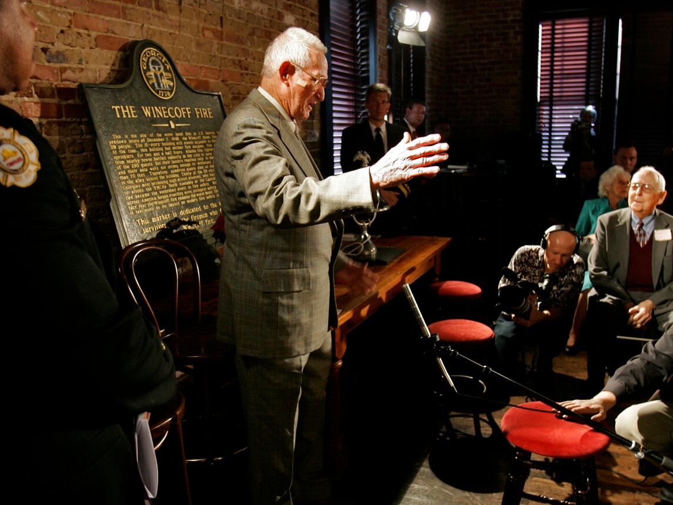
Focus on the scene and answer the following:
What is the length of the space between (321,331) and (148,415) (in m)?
0.88

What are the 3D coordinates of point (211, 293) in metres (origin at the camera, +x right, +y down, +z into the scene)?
(-0.59, 0.20, 2.76)

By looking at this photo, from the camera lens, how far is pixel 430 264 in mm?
3651

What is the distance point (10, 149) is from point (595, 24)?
8.60m

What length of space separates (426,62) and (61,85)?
600cm

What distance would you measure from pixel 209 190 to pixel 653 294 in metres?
2.65

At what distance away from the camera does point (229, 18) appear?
369 cm

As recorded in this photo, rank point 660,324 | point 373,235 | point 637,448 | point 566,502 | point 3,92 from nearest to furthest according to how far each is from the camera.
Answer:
1. point 3,92
2. point 637,448
3. point 566,502
4. point 660,324
5. point 373,235

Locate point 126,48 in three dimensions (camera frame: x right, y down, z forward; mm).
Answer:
(-1023, -991, 2875)

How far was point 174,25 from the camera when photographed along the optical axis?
10.5 ft

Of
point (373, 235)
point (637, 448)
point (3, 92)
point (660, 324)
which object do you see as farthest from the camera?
point (373, 235)

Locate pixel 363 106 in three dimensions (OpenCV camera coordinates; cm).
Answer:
(28, -150, 599)

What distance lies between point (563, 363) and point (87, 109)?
11.0 ft

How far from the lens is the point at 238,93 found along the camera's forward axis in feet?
12.4

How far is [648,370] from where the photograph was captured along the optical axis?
2330 mm

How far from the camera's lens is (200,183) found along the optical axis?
319 cm

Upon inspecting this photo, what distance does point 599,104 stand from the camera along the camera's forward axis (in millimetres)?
7932

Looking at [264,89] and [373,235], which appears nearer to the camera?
[264,89]

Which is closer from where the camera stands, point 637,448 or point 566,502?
point 637,448

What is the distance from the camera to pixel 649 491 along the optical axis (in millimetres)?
2539

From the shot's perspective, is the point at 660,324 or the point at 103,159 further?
the point at 660,324

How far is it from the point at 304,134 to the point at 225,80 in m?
1.15

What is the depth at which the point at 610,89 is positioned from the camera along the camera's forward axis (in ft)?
25.7
